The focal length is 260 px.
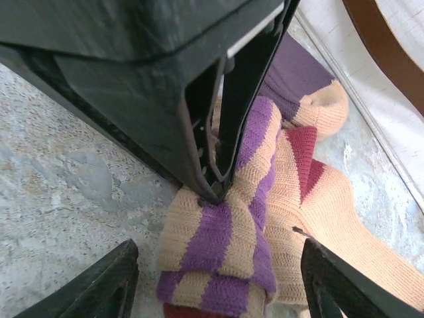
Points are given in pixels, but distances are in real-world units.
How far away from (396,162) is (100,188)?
252mm

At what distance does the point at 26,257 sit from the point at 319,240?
0.131 meters

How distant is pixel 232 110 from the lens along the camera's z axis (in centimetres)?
9.0

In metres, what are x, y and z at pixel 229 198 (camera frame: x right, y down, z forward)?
(0.006, 0.016, 0.102)

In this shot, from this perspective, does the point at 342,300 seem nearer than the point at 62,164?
Yes

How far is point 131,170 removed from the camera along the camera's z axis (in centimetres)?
11.4

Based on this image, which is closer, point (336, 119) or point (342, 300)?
point (342, 300)

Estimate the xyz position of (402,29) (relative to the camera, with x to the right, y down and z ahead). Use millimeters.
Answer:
(134, -93, 183)

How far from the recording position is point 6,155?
93 mm

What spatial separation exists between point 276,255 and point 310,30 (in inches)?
8.54

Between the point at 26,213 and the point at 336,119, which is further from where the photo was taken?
the point at 336,119

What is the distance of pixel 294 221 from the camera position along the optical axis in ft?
0.403

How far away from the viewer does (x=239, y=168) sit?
106 millimetres

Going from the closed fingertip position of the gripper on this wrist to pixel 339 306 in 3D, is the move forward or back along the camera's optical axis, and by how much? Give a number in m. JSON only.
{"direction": "back", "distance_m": 0.028}

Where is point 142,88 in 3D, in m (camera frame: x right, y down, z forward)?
(-0.009, -0.009, 0.032)

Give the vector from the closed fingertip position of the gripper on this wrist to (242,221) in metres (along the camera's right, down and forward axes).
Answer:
(0.008, -0.012, 0.000)

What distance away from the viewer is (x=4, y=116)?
0.097m

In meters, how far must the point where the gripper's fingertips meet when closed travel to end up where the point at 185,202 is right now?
0.023

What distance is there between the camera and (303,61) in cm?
19.4

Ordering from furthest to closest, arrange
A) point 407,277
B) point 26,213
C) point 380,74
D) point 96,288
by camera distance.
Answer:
point 380,74
point 407,277
point 26,213
point 96,288

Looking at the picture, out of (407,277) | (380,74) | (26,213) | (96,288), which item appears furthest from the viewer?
(380,74)

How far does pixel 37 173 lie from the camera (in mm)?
96

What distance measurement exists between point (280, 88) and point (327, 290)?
0.121 meters

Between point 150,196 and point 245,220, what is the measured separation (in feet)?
0.146

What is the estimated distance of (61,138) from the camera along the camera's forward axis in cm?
10.4

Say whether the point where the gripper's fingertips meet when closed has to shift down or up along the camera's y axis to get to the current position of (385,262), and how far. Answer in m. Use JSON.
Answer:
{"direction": "down", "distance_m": 0.031}
